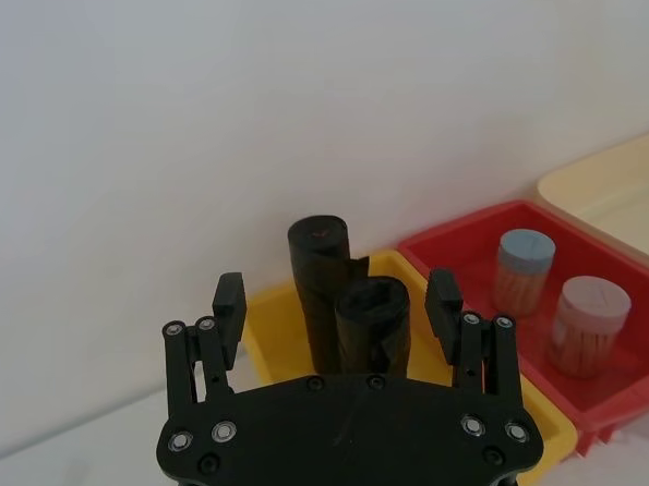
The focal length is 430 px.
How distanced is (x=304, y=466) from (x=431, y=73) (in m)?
0.381

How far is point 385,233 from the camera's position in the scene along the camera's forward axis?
469mm

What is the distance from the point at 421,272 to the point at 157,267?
0.252 meters

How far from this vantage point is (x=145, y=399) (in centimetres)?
42.6

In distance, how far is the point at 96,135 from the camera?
0.298m

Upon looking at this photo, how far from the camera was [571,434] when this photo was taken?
0.278 meters

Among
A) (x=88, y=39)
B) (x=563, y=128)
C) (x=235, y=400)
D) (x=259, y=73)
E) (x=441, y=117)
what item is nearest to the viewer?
(x=235, y=400)

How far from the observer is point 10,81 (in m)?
0.261

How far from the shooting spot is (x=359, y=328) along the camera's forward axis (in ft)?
0.805

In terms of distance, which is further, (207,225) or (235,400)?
(207,225)

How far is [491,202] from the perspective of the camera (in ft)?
1.727

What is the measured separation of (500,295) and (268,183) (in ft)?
0.892

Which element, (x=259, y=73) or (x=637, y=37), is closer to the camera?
(x=259, y=73)

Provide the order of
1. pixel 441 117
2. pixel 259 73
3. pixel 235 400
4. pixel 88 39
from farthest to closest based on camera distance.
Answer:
pixel 441 117 → pixel 259 73 → pixel 88 39 → pixel 235 400

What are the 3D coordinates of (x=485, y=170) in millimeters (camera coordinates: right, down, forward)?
(188, -84, 498)

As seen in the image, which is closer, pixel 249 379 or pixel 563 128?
pixel 249 379

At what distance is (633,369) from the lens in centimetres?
39.2

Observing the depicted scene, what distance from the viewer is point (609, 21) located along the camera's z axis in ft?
1.550

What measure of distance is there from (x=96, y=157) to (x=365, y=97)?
0.224 metres

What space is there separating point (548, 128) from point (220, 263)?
0.413m

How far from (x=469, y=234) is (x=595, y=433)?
24.6 cm

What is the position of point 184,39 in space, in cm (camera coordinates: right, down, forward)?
(-9.5, -13.9, 29.0)

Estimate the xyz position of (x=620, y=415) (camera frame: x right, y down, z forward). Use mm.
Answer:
(201, 118, 291)
